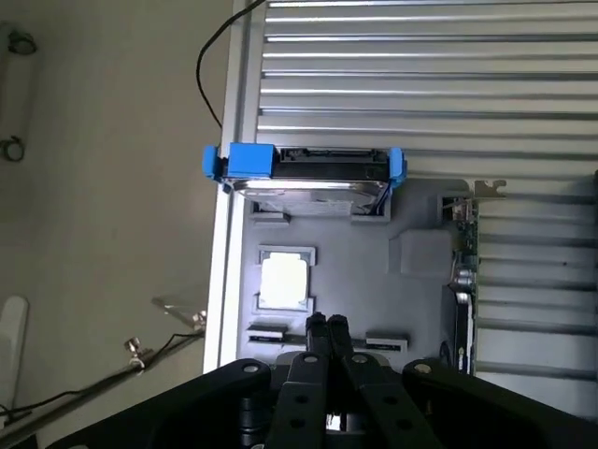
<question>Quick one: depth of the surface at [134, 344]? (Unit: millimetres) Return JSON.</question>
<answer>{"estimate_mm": 566}</answer>
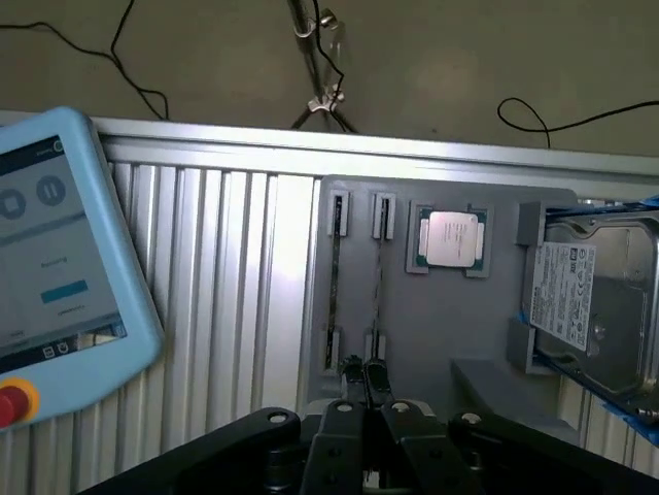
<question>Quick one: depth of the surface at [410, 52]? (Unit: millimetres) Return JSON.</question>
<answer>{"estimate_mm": 1161}</answer>
